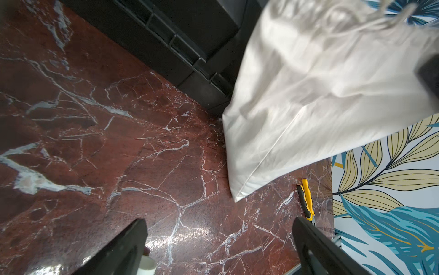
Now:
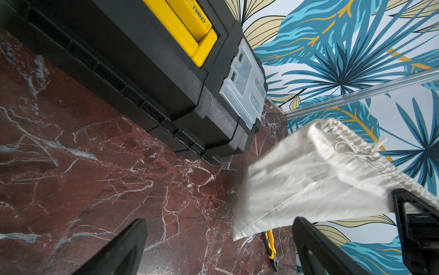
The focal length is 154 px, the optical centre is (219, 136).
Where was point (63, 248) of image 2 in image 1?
[115, 200]
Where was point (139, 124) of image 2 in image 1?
[168, 79]
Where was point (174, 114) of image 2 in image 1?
[209, 50]
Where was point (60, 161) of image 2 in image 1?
[98, 118]
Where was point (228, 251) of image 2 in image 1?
[267, 211]
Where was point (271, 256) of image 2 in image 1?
[309, 218]
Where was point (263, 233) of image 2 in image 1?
[301, 196]
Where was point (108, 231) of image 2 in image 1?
[152, 187]
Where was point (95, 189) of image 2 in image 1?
[135, 147]
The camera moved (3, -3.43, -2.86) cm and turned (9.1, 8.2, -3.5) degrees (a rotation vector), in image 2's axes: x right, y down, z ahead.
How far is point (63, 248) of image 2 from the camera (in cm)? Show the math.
Same point in image 1: (115, 200)
Lens distortion: small, but non-square pixels can throw off triangulation
Estimated depth ≈ 20.2 cm
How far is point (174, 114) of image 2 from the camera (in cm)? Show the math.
Same point in image 1: (209, 50)
Lens distortion: small, but non-square pixels can throw off triangulation
Estimated depth ≈ 21.2 cm
